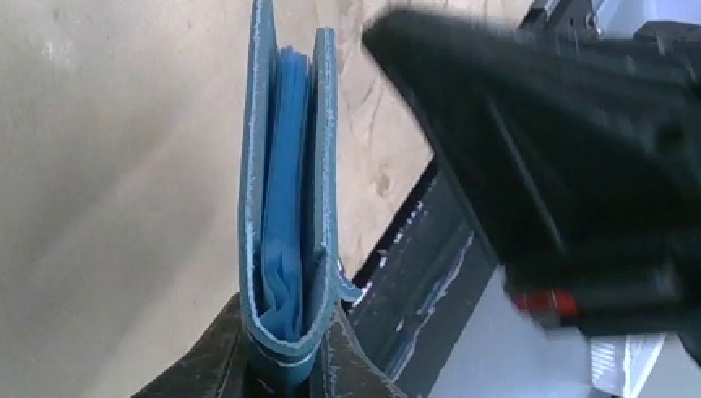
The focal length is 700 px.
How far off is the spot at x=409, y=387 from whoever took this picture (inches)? ~16.8in
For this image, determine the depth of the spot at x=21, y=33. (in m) ~0.210m
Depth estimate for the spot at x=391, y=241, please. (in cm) ~40.3cm
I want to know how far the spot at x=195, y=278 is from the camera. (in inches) ~11.2in
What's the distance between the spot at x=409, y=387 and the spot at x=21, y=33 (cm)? ~30.5cm
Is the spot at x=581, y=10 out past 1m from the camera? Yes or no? No
